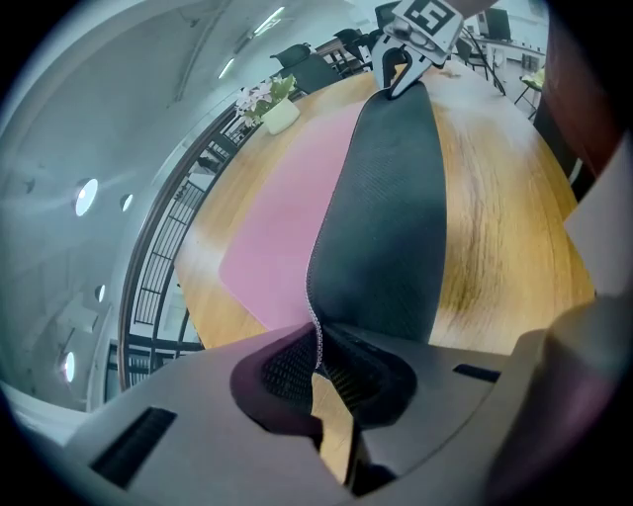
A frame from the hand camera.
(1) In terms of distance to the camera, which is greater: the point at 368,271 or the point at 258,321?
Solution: point at 258,321
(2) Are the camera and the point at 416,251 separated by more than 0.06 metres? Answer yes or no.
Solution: yes
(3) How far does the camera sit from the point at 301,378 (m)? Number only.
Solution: 0.08
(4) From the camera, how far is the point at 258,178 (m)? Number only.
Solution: 0.31
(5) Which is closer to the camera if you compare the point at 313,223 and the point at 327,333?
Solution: point at 327,333
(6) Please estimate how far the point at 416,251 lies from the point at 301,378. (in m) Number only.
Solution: 0.12
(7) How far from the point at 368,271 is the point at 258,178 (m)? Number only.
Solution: 0.31
